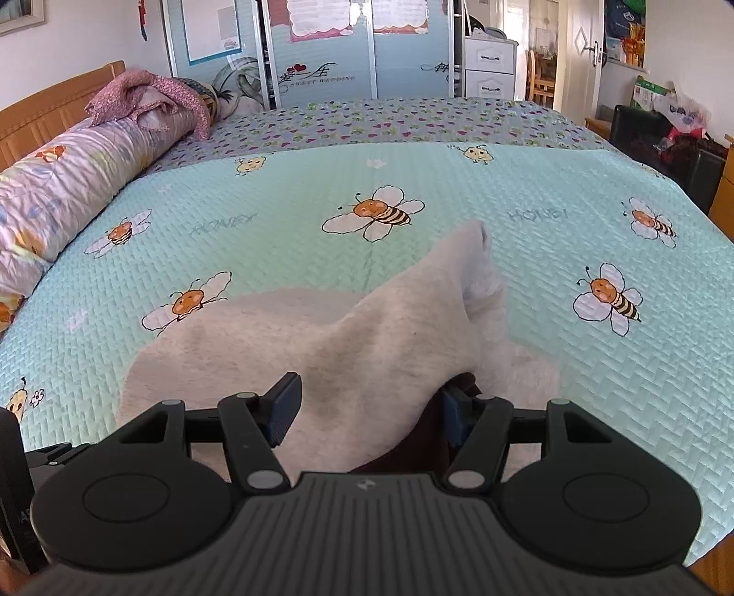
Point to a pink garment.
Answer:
(147,92)

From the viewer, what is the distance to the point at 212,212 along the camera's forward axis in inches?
24.16

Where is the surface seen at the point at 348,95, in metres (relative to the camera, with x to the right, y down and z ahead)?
(-0.144, -1.380, 2.003)

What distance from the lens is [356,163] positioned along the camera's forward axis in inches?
28.50

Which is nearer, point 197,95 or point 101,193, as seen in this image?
point 101,193

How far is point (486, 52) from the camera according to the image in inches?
67.99

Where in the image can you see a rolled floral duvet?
(60,184)

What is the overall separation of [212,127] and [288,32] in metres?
1.079

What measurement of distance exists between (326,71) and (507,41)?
4.061 ft

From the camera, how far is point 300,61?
5.962 ft

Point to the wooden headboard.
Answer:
(46, 119)

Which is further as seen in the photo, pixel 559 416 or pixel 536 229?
pixel 536 229

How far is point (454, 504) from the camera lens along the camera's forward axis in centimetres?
5.0

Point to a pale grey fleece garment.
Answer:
(321,344)

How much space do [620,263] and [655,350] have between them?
171 mm

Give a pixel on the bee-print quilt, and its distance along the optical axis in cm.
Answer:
(574, 220), 50.9 cm

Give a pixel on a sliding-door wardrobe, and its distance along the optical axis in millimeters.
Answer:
(321, 55), 1804 millimeters

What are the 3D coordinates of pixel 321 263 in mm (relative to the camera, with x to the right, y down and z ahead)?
(-65, -51, 460)

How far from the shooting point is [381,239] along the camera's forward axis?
0.493m

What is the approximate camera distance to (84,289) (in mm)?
471

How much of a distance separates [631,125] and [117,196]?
85.54 inches

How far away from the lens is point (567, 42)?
6.177ft
